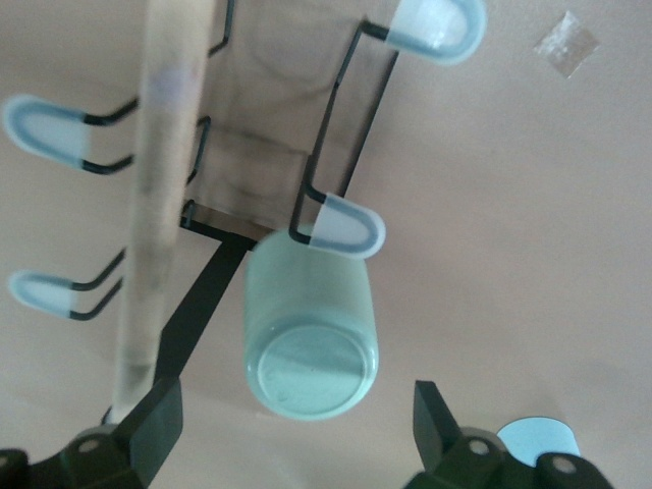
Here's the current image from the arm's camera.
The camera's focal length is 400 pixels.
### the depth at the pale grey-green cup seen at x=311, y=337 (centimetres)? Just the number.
16.5

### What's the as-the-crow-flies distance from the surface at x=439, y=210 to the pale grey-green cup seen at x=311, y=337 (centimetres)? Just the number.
16.4

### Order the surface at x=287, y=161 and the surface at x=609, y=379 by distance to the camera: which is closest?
surface at x=287, y=161

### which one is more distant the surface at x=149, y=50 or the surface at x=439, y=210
surface at x=439, y=210

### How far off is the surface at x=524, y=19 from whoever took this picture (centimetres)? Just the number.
22.5

